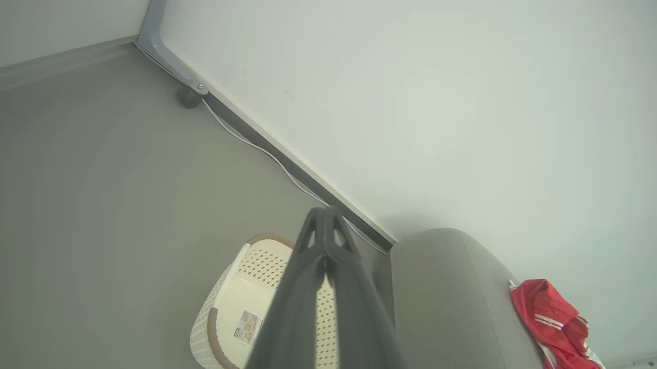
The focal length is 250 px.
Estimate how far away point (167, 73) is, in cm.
70.9
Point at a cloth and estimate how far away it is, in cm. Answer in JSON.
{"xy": [553, 321], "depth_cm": 51.1}
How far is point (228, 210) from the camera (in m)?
0.624
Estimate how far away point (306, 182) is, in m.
0.888
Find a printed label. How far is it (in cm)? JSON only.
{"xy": [249, 323], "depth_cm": 50.2}
